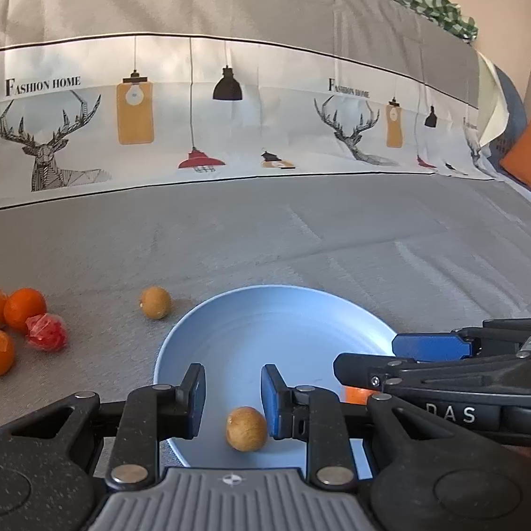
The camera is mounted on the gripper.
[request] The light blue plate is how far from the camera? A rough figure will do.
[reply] The distance from the camera to the light blue plate comes out to 0.29 m.
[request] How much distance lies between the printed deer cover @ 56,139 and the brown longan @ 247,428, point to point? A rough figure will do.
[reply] Going straight from the printed deer cover to the brown longan @ 247,428 covers 0.52 m.
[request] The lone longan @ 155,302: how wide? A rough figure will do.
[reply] The span of the lone longan @ 155,302 from edge to edge is 0.03 m.
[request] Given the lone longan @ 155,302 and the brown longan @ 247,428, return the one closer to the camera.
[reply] Of the two, the lone longan @ 155,302 and the brown longan @ 247,428, the one nearest the camera is the brown longan.
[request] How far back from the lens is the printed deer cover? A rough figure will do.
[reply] Measured from the camera, the printed deer cover is 0.48 m away.
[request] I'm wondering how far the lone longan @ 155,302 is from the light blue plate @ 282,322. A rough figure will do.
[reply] The lone longan @ 155,302 lies at a distance from the light blue plate of about 0.11 m.
